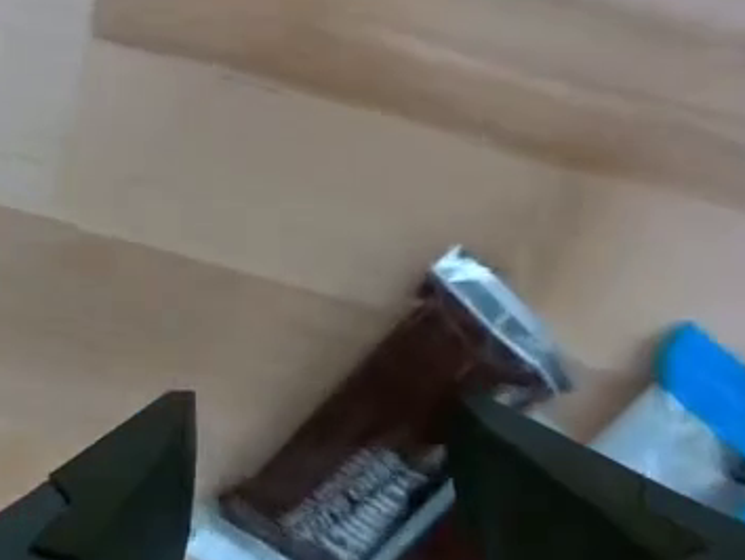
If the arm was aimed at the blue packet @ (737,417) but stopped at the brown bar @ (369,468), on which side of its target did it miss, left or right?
left

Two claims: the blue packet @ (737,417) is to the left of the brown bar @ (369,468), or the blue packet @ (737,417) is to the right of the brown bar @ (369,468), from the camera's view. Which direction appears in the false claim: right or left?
left

